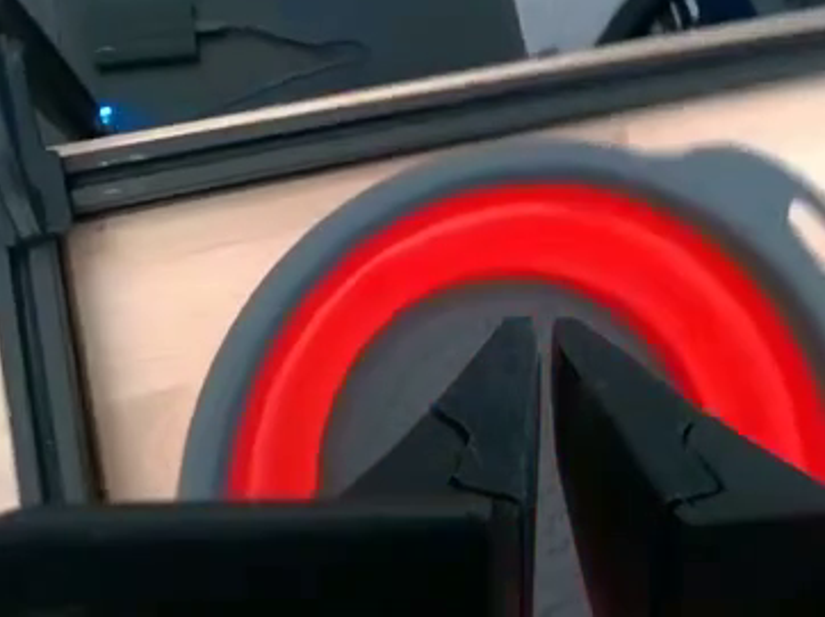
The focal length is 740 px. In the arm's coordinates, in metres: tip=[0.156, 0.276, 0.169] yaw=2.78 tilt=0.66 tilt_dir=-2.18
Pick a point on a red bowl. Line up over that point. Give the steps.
Red bowl: at (511, 253)
Spot straight below the gripper: (414, 398)
Offset right in the picture ≈ 0.028 m
Offset up in the picture ≈ 0.047 m
Picture right, in the arm's axes = (cos(yaw), sin(yaw)) = (cos(2.78), sin(2.78)) = (-0.935, 0.354)
Picture up, in the arm's axes = (-sin(yaw), cos(yaw)) = (-0.354, -0.935)
Move = offset right × picture right + offset up × picture up = 0.028 × (-0.935, 0.354) + 0.047 × (-0.354, -0.935) = (-0.043, -0.034) m
Target = tip + move = (0.156, 0.276) + (-0.043, -0.034) = (0.113, 0.242) m
Length of the move = √((-0.043)² + (-0.034)²) = 0.055 m
Lined up before moving (within 0.02 m)? 0.055 ≥ 0.02, so no
